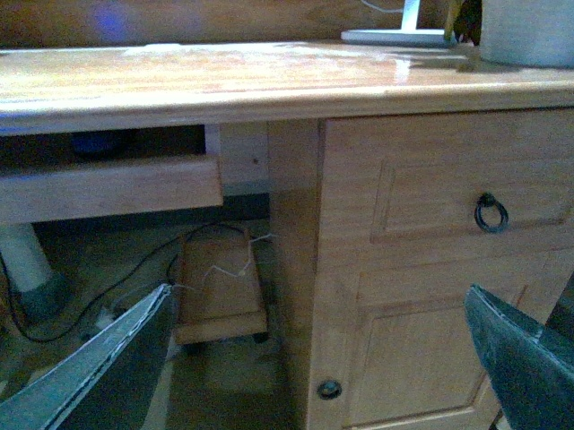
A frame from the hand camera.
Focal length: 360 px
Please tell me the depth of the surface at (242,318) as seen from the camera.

Around 90.7 centimetres

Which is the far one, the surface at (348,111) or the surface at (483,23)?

The surface at (483,23)

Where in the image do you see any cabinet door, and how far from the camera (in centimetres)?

(421,268), 45.5 centimetres

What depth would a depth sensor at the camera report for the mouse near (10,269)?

Not in view

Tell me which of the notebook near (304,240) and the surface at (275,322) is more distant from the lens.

Not in view

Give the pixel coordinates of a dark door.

Not in this picture

